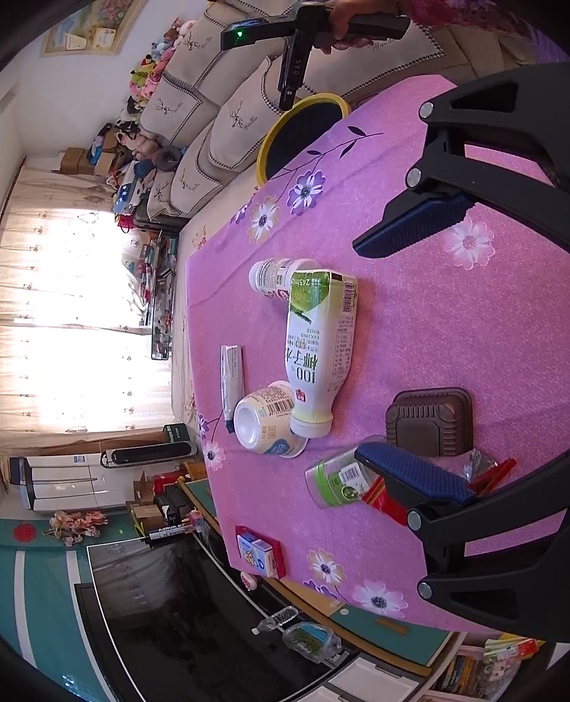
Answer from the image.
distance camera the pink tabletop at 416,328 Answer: 19.8 centimeters.
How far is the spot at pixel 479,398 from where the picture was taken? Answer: 15.7 centimeters.
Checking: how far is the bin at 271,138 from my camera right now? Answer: 42.5 centimeters.
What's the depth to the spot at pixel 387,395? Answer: 21.7 centimeters.
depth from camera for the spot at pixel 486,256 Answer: 14.9 centimeters.
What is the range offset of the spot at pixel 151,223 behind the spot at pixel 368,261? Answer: 187.5 centimeters.
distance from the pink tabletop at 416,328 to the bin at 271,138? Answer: 50.0 centimeters.
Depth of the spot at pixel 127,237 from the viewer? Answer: 228.3 centimeters.
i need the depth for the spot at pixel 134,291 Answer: 243.4 centimeters.
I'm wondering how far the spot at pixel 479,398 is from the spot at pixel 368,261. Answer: 15.2 centimeters.
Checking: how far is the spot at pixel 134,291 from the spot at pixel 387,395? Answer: 287.4 centimeters.
